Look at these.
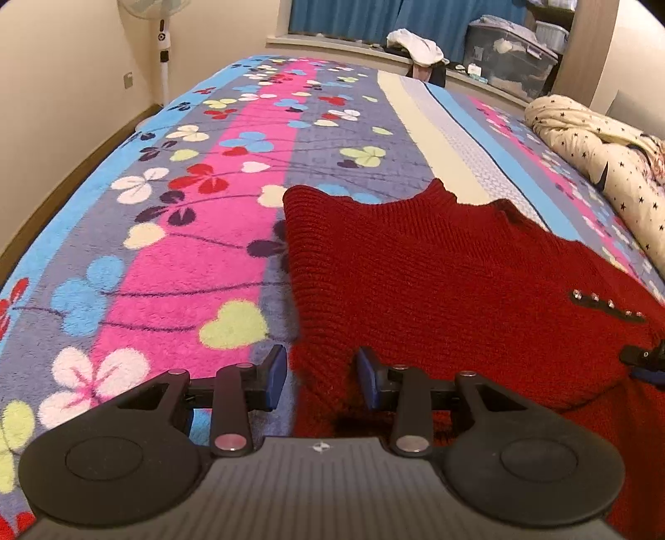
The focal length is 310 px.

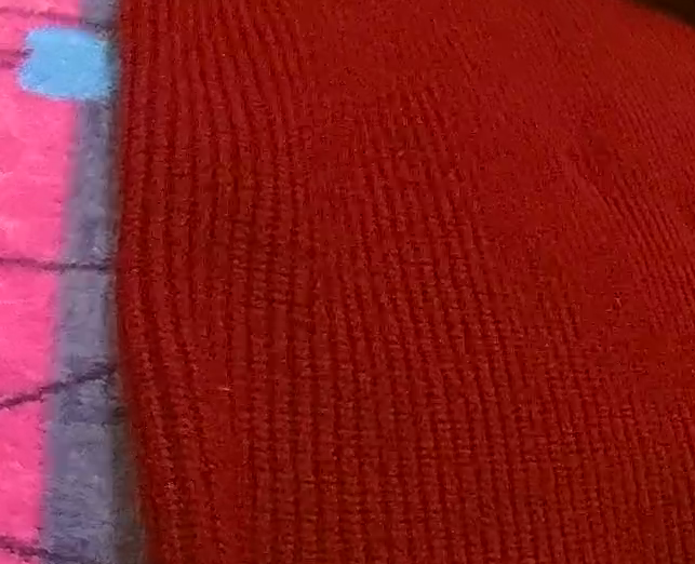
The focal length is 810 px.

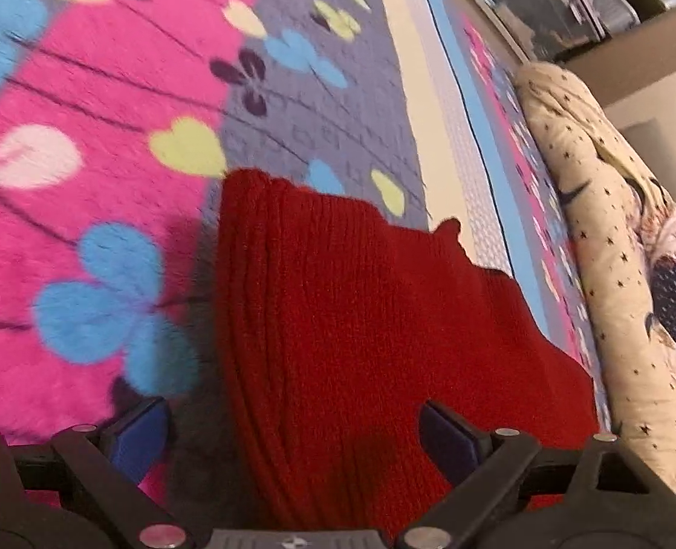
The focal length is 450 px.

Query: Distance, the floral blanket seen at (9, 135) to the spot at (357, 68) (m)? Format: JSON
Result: {"answer_m": 0.349}
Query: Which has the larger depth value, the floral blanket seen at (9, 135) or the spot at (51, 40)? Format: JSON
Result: {"answer": "spot at (51, 40)"}
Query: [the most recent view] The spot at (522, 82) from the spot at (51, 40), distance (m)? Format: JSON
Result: {"answer_m": 1.499}
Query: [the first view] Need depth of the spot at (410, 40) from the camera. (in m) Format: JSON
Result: {"answer_m": 1.412}
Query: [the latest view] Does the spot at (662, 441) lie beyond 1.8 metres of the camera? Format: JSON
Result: {"answer": false}
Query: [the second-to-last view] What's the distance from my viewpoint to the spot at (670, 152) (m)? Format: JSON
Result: {"answer_m": 0.320}
